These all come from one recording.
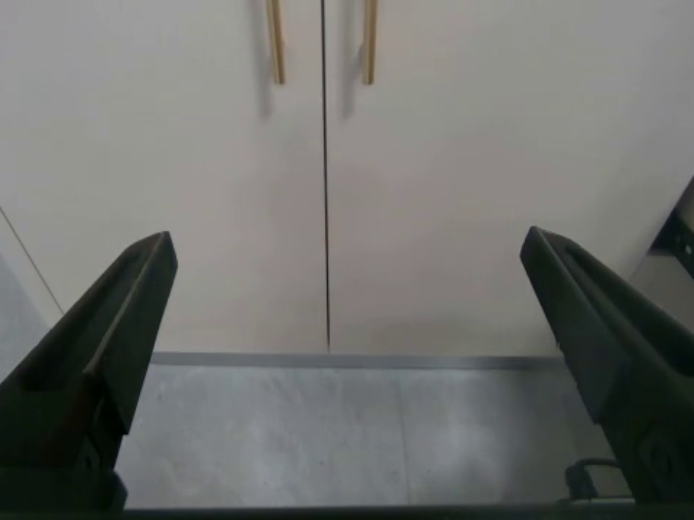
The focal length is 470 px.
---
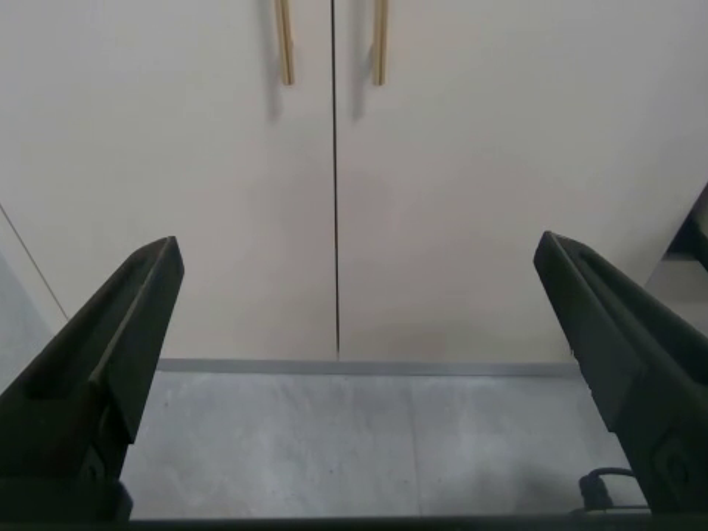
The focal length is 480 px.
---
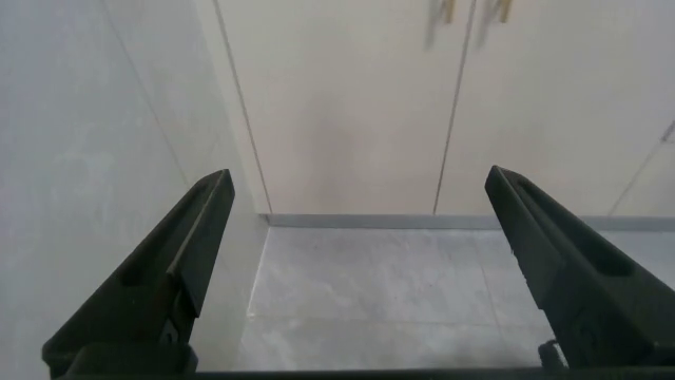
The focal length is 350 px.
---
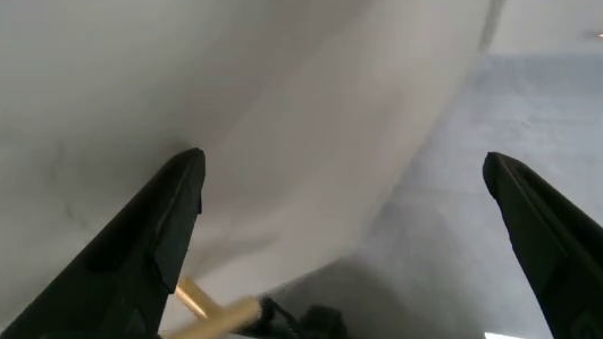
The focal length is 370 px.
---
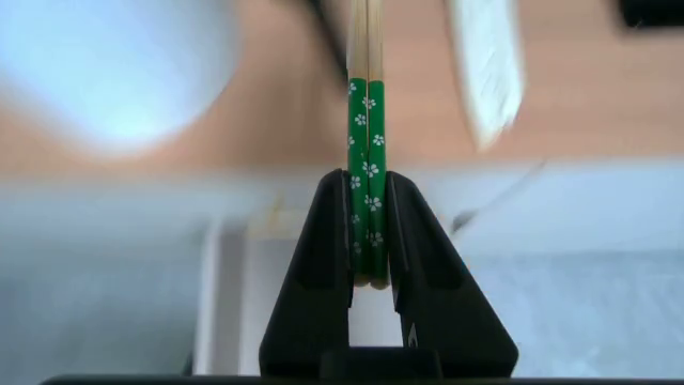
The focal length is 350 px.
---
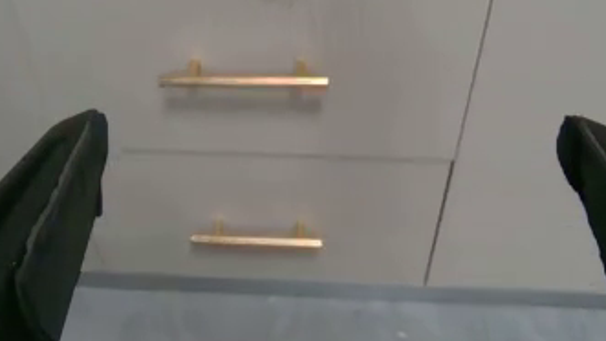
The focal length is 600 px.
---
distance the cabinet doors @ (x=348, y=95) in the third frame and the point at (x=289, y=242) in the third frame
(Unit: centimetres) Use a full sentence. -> Going straight from the cabinet doors @ (x=348, y=95) in the third frame to the point at (x=289, y=242) in the third frame covers 43.3 centimetres.
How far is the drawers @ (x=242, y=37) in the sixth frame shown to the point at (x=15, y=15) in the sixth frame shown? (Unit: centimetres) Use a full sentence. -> The 3D distance between the drawers @ (x=242, y=37) in the sixth frame shown and the point at (x=15, y=15) in the sixth frame shown comes to 19.8 centimetres.
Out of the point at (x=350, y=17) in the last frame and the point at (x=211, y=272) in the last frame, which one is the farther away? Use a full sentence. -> For the point at (x=350, y=17) in the last frame versus the point at (x=211, y=272) in the last frame, the deeper object is the point at (x=211, y=272) in the last frame.
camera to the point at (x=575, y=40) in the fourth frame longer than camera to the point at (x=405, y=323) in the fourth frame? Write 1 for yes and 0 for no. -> 0
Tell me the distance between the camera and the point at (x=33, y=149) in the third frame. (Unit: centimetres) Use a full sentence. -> The camera's distance to the point at (x=33, y=149) in the third frame comes out to 27.9 centimetres.
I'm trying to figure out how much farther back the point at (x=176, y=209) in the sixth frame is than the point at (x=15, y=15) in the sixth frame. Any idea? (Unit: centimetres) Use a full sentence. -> Relative to the point at (x=15, y=15) in the sixth frame, the point at (x=176, y=209) in the sixth frame is further back by 18.5 centimetres.
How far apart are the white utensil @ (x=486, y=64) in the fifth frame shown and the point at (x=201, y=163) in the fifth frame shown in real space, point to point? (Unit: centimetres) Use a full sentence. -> The distance from the white utensil @ (x=486, y=64) in the fifth frame shown to the point at (x=201, y=163) in the fifth frame shown is 21.6 centimetres.
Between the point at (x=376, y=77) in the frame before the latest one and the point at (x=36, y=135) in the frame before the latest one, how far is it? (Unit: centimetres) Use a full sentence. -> Taking depth into account, the point at (x=36, y=135) in the frame before the latest one and the point at (x=376, y=77) in the frame before the latest one are 25.9 centimetres apart.
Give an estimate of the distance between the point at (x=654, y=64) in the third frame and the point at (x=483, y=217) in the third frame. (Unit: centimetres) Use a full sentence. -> The distance from the point at (x=654, y=64) in the third frame to the point at (x=483, y=217) in the third frame is 44.1 centimetres.
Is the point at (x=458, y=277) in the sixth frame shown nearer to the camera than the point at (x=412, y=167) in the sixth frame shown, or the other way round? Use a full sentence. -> Of the point at (x=458, y=277) in the sixth frame shown and the point at (x=412, y=167) in the sixth frame shown, the one nearer the lens is the point at (x=412, y=167) in the sixth frame shown.
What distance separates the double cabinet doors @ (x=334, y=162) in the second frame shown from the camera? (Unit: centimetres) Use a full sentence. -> The double cabinet doors @ (x=334, y=162) in the second frame shown has a depth from the camera of 48.8 centimetres.
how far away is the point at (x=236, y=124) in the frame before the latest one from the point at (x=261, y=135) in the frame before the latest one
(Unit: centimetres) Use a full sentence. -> As the crow flies, the point at (x=261, y=135) in the frame before the latest one to the point at (x=236, y=124) in the frame before the latest one is 2.0 centimetres.
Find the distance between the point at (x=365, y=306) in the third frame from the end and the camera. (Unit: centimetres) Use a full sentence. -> The distance between the lens and the point at (x=365, y=306) in the third frame from the end is 69.5 centimetres.
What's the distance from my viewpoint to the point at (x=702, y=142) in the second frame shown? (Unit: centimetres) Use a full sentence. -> Along the camera's viewing axis, the point at (x=702, y=142) in the second frame shown is 49.1 centimetres out.
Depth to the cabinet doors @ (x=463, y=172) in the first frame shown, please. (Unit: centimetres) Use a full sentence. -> In camera coordinates, the cabinet doors @ (x=463, y=172) in the first frame shown has a depth of 50.6 centimetres.
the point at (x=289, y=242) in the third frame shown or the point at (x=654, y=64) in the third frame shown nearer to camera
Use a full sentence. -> In the depth comparison of the point at (x=289, y=242) in the third frame shown and the point at (x=654, y=64) in the third frame shown, the closer one is the point at (x=654, y=64) in the third frame shown.
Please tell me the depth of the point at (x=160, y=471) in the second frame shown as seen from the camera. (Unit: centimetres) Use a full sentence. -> The camera sees the point at (x=160, y=471) in the second frame shown at a depth of 69.0 centimetres.
